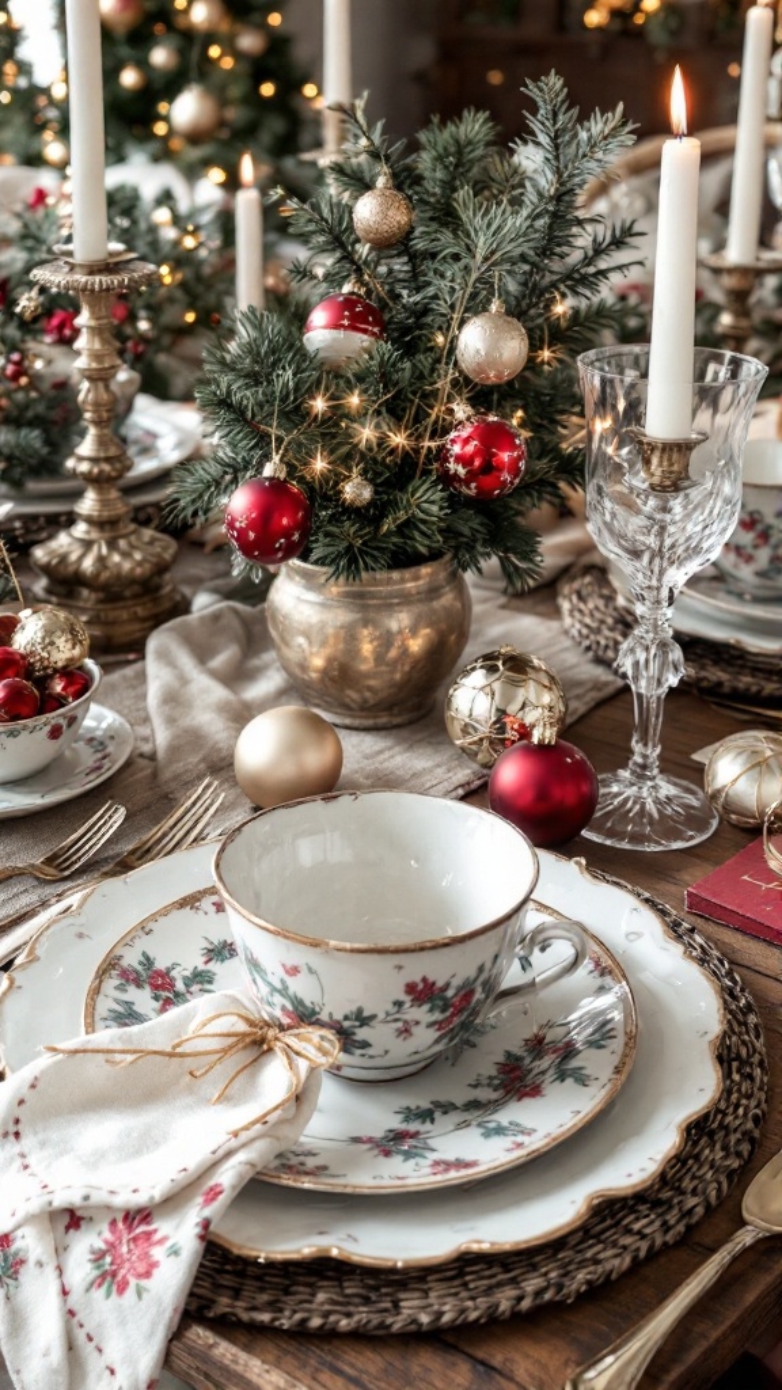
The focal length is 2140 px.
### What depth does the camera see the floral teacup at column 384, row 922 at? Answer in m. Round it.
0.89

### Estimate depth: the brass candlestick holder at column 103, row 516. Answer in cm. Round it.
129

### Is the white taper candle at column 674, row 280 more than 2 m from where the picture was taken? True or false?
false

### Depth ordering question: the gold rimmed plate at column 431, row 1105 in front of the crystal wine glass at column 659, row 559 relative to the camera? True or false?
true

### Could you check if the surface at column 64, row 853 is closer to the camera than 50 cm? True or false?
false

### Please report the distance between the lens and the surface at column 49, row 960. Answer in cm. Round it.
88

